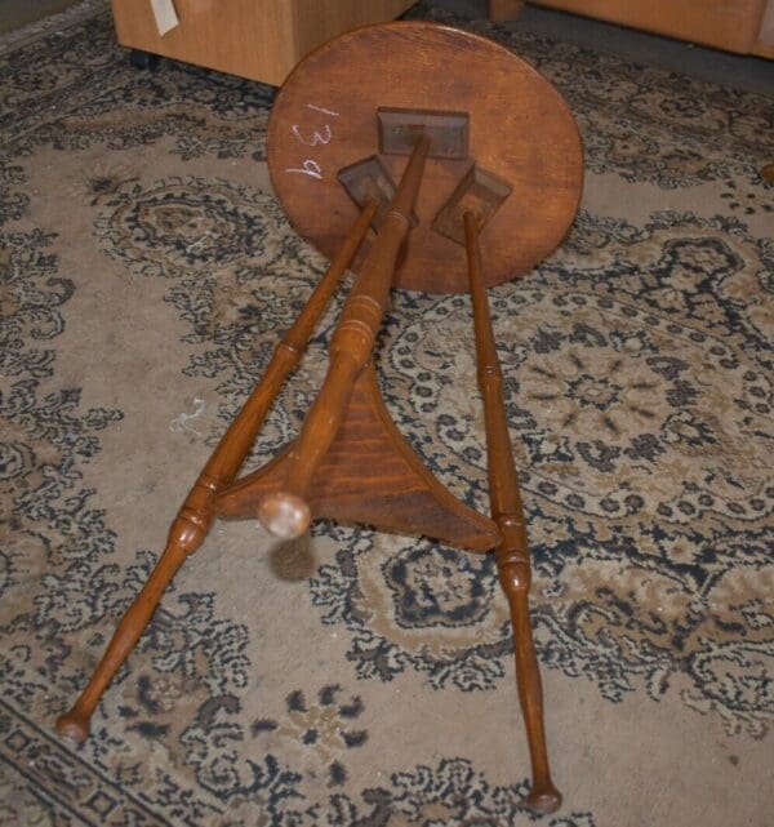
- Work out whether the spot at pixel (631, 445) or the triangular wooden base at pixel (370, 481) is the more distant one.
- the spot at pixel (631, 445)
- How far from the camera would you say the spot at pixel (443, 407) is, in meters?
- 1.82 m
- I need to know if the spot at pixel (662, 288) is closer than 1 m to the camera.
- no
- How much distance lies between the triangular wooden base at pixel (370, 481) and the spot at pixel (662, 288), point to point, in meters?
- 0.67 m
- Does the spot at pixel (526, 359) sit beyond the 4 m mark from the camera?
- no
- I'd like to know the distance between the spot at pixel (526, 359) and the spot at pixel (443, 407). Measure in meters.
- 0.13 m
